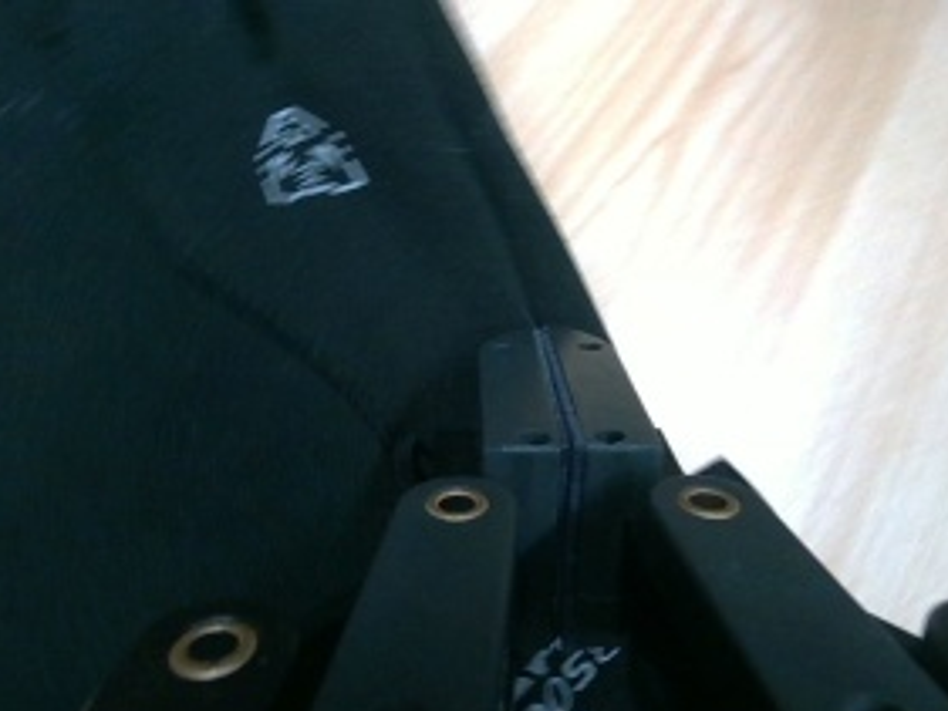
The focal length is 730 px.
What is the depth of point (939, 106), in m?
0.165
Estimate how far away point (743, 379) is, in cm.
13.3
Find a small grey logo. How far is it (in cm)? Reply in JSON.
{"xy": [312, 156], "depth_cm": 11.0}
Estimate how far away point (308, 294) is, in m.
0.104
